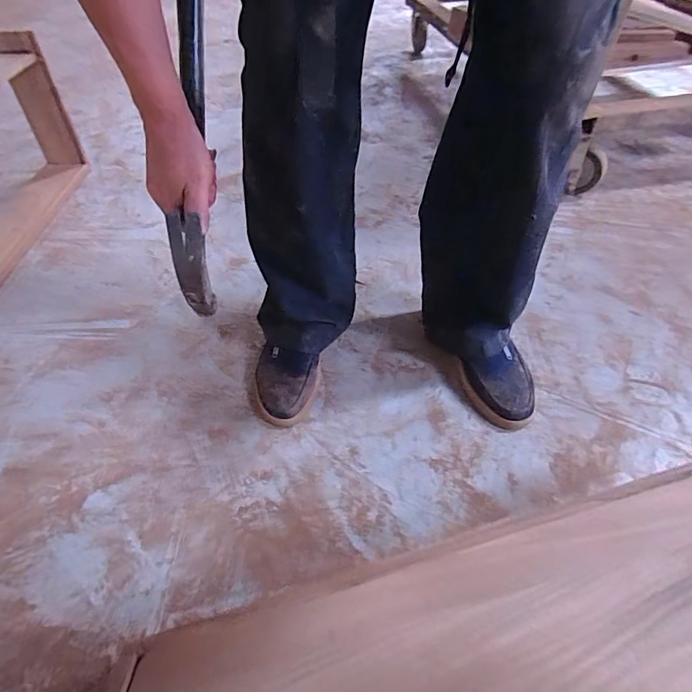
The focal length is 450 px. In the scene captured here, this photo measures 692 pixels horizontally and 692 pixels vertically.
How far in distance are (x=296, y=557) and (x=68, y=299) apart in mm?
658

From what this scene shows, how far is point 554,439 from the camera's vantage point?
26.07 inches

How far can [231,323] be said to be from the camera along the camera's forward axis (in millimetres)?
801

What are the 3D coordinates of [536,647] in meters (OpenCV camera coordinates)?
(0.131, 0.211, 0.326)

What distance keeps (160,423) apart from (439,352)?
1.503 ft

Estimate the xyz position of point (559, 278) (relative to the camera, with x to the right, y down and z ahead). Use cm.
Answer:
(40.9, -13.1, 91.1)

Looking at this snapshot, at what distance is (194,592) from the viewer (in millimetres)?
511

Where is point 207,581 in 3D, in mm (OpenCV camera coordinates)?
(-166, 279, 520)

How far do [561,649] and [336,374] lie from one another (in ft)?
1.55

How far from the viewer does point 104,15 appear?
0.36 meters

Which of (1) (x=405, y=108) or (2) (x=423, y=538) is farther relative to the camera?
(1) (x=405, y=108)

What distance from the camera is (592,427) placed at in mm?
677

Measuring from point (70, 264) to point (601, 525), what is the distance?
1.00 m

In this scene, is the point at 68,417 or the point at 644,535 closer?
the point at 644,535

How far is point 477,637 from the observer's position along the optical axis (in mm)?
351

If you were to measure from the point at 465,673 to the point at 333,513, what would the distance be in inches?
11.00

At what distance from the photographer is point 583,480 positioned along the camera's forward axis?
613 mm

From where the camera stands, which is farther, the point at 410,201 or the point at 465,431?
the point at 410,201

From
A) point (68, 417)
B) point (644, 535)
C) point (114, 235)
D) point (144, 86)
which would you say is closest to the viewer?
point (144, 86)

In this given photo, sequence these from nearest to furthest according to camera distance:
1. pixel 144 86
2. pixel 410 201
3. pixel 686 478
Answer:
pixel 144 86 < pixel 686 478 < pixel 410 201

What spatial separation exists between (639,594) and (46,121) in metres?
1.45

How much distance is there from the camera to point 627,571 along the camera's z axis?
0.39 metres

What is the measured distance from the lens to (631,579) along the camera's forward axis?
38.1 centimetres
